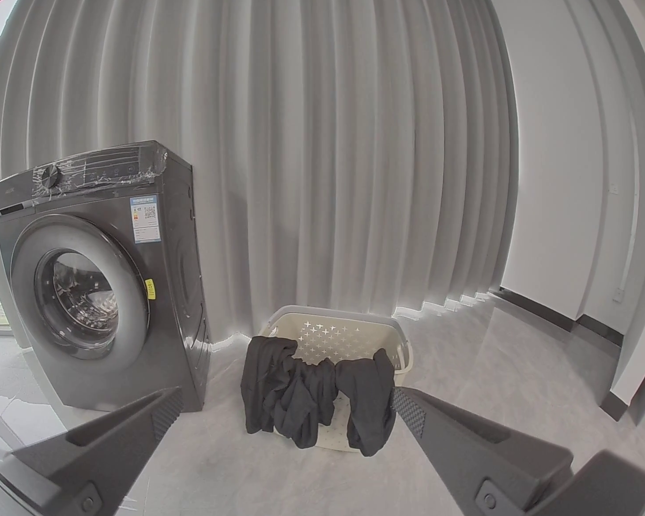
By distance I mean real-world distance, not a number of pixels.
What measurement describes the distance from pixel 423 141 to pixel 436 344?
110.2 centimetres

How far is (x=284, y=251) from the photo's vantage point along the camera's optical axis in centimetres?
105.8

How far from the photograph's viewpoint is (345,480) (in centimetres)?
45.7

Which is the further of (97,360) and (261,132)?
(261,132)

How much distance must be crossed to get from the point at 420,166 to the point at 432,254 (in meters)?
0.511

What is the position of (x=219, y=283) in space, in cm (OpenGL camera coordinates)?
(-46.4, -11.3, -96.3)

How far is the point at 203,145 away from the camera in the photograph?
790 millimetres

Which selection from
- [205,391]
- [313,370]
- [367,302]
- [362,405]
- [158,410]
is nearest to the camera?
[158,410]

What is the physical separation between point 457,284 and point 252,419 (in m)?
1.580

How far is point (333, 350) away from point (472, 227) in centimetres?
131.7

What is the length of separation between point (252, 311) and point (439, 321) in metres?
1.140

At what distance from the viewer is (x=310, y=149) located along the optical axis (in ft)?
3.123

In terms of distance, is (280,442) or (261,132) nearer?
(280,442)

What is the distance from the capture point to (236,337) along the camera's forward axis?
3.551 ft

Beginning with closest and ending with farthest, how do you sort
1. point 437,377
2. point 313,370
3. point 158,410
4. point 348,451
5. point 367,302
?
point 158,410 < point 313,370 < point 348,451 < point 437,377 < point 367,302

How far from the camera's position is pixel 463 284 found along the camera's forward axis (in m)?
1.551

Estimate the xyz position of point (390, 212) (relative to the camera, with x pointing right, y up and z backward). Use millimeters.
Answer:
(360, 244, -1206)

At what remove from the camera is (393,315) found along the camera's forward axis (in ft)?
4.592

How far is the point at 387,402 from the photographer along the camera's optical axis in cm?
43.0

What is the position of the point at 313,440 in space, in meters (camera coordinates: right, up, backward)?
(-0.009, -0.433, -0.451)

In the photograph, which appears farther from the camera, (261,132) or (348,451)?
(261,132)

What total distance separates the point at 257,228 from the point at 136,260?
562 millimetres

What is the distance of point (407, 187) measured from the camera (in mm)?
1161
